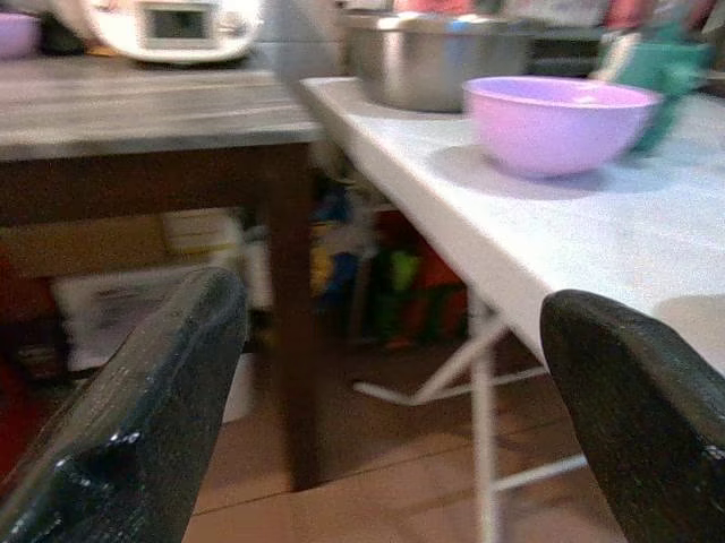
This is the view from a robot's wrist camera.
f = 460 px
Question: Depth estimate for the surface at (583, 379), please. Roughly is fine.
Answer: About 9 cm.

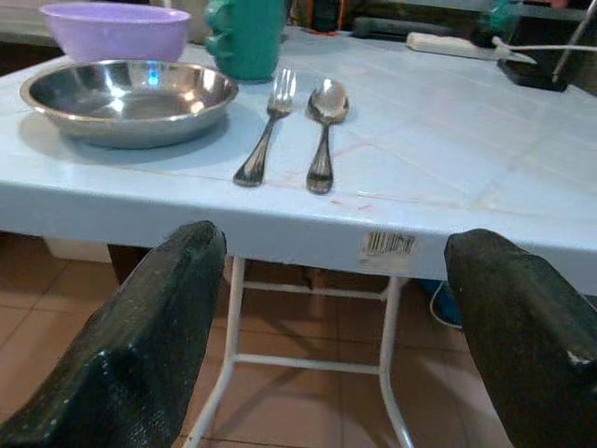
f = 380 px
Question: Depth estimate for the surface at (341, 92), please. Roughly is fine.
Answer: About 35 cm.

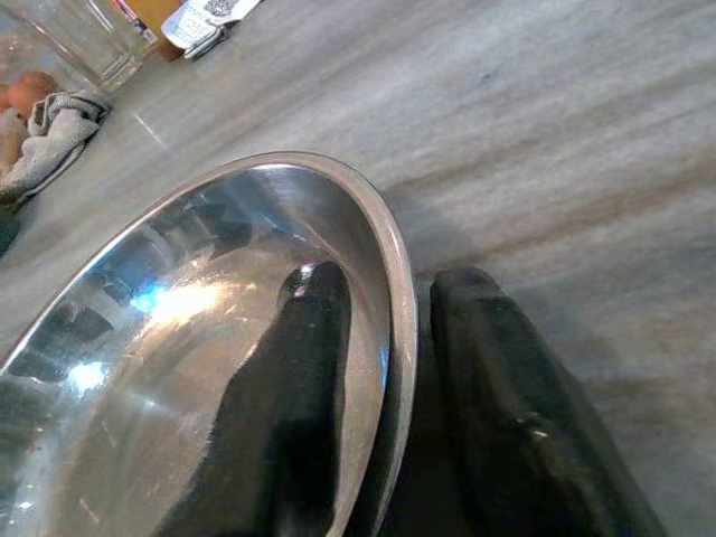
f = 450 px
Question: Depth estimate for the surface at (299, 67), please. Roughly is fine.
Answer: About 24 cm.

